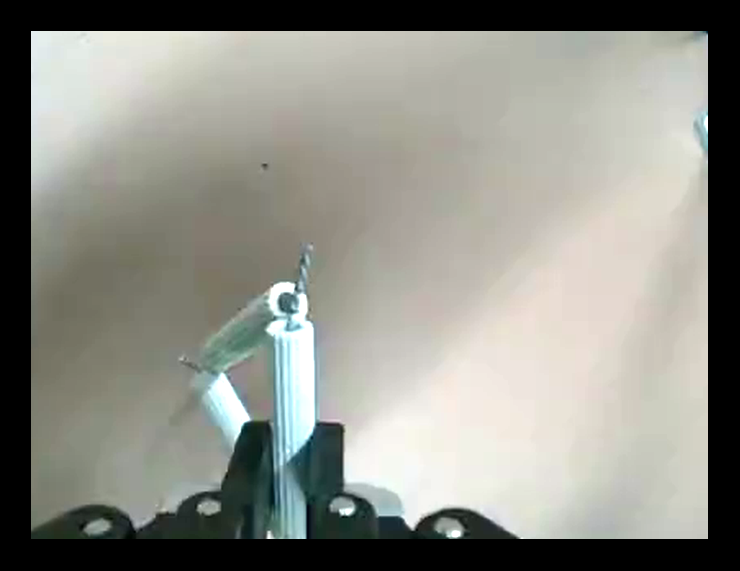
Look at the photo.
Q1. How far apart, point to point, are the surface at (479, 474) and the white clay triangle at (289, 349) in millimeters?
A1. 388

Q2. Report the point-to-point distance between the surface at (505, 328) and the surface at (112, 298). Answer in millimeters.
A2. 267

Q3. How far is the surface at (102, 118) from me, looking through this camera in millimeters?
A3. 317

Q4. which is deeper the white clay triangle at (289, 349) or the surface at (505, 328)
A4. surface at (505, 328)

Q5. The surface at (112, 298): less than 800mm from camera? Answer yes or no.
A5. yes

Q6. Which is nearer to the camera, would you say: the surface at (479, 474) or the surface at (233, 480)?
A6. surface at (233, 480)

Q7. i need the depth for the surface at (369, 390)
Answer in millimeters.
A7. 433

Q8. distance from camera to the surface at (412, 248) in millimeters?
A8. 412

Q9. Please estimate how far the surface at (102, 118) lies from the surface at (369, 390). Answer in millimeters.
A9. 239

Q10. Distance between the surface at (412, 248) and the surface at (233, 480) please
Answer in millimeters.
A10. 302

